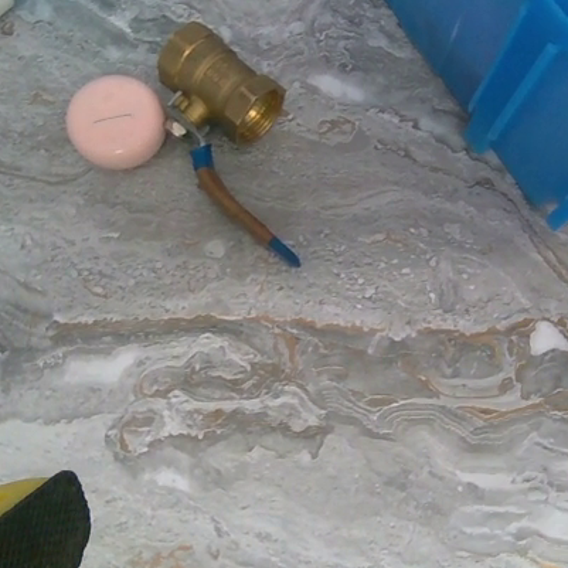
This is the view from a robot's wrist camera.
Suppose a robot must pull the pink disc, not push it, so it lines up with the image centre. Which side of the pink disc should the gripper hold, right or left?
Right.
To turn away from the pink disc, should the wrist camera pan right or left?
Right.
